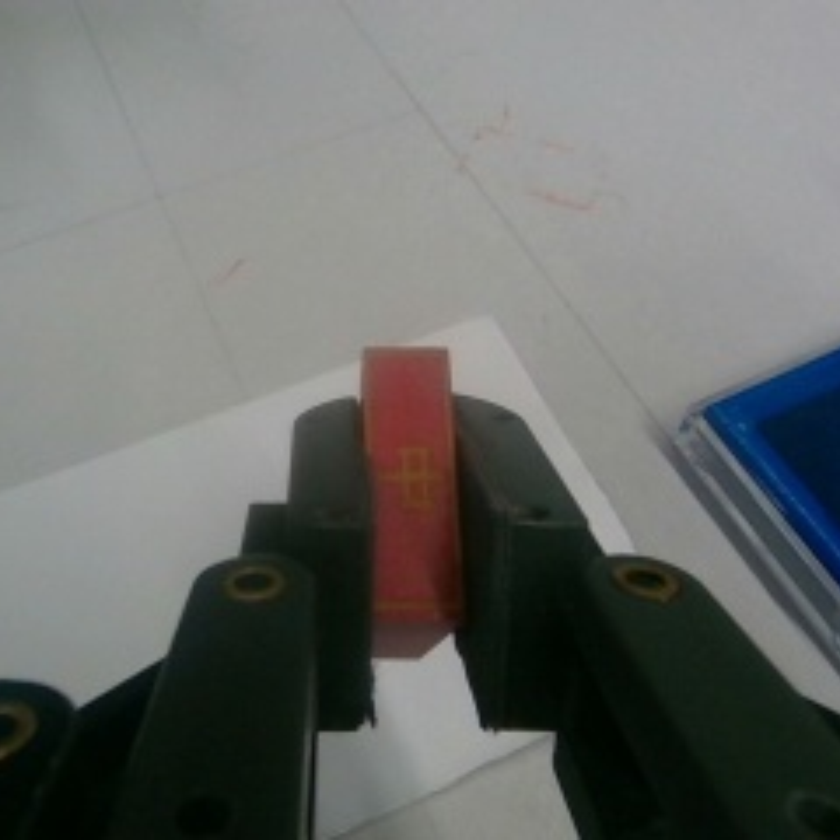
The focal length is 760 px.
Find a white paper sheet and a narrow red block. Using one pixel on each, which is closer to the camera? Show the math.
White paper sheet: pixel (92, 544), depth: about 18.3 cm
Narrow red block: pixel (404, 372), depth: about 10.0 cm
Depths: 10.0 < 18.3
Closer to the camera: narrow red block
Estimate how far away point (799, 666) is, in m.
0.158
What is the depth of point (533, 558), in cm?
7.5
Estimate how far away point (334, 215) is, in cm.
23.3
